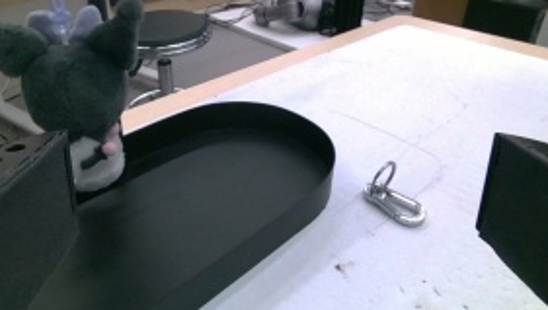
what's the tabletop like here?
white top with a light wood-coloured edge
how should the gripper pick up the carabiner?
Pinch it gently by the ring that sticks up, then lift straight up.
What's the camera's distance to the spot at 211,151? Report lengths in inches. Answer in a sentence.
It's roughly 14.9 in from the lens.
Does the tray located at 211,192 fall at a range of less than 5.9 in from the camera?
no
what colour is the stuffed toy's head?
dark grey
